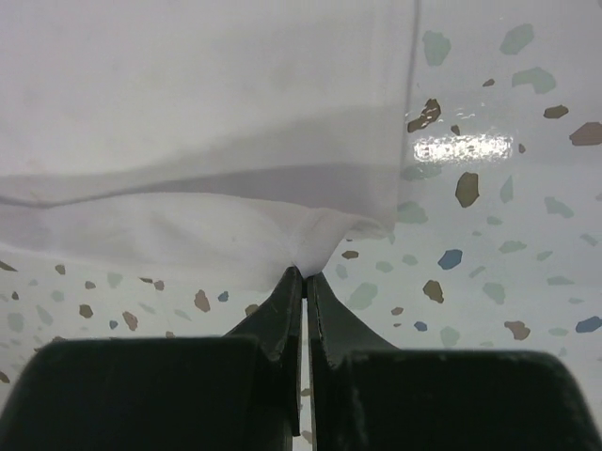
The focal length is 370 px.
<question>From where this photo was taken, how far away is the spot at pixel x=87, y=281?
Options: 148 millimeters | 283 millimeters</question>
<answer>283 millimeters</answer>
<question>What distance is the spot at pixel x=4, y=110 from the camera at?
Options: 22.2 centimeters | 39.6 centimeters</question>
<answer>22.2 centimeters</answer>
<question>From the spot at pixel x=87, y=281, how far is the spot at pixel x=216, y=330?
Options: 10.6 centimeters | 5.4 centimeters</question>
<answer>10.6 centimeters</answer>
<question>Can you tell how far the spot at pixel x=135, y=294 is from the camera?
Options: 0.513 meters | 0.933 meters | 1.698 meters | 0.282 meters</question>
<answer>0.282 meters</answer>
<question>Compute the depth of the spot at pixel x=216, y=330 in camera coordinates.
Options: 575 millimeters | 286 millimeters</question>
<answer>286 millimeters</answer>
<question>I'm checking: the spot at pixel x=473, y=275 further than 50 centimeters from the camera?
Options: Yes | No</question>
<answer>No</answer>
